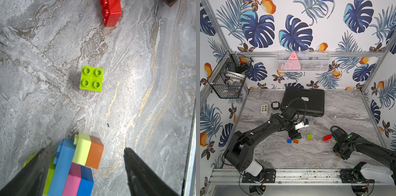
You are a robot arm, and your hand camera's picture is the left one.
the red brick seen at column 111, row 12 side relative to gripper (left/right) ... right
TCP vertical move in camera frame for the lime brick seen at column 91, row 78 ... up
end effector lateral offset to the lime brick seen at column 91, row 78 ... 0.6 centimetres to the right
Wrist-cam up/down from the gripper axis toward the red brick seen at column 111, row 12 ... up
